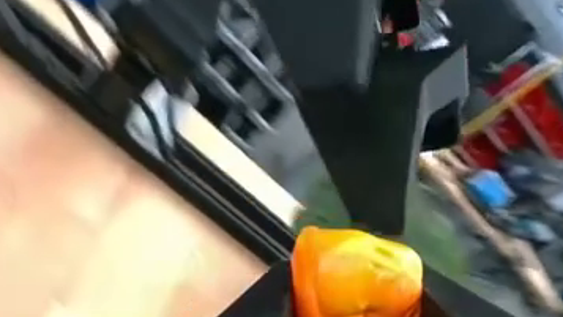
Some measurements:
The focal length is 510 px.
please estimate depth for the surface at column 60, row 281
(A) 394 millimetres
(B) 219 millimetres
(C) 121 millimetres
(A) 394 millimetres

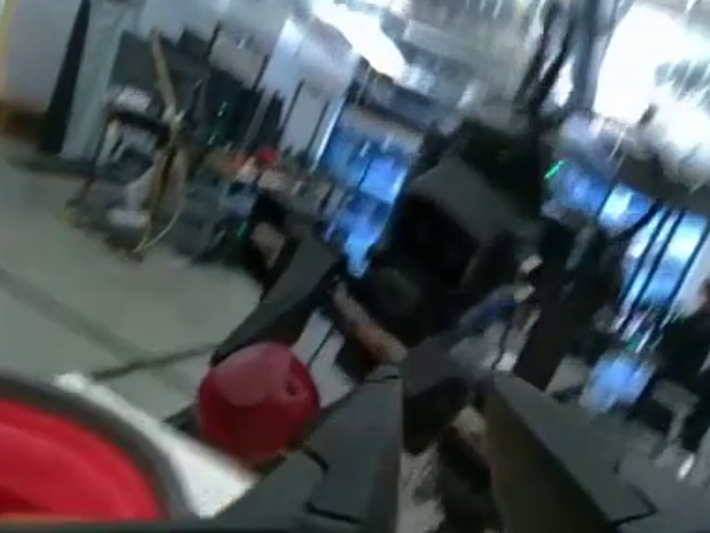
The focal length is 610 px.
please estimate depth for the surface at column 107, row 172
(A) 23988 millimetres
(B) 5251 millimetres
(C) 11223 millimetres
(B) 5251 millimetres

